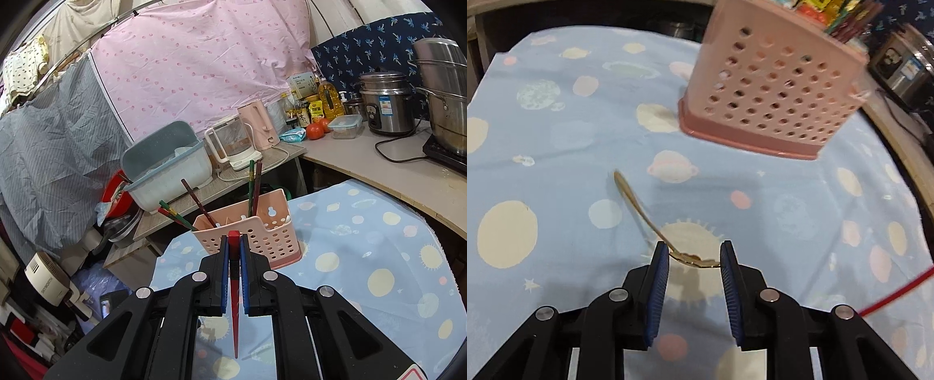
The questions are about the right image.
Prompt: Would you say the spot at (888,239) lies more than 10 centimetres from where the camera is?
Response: Yes

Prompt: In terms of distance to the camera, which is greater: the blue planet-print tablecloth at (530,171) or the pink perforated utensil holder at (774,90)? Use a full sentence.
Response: For the blue planet-print tablecloth at (530,171) versus the pink perforated utensil holder at (774,90), the deeper object is the pink perforated utensil holder.

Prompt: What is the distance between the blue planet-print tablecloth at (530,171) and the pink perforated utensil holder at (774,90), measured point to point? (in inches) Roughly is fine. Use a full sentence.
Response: The distance of the blue planet-print tablecloth at (530,171) from the pink perforated utensil holder at (774,90) is about 9 inches.

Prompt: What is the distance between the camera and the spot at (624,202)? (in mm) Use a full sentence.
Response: The range from the camera to the spot at (624,202) is 184 millimetres.

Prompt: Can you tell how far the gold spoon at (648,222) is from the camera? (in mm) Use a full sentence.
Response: The gold spoon at (648,222) has a depth from the camera of 182 millimetres.

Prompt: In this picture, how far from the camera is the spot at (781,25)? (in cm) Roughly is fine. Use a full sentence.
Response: The z-distance from the camera to the spot at (781,25) is 15 centimetres.

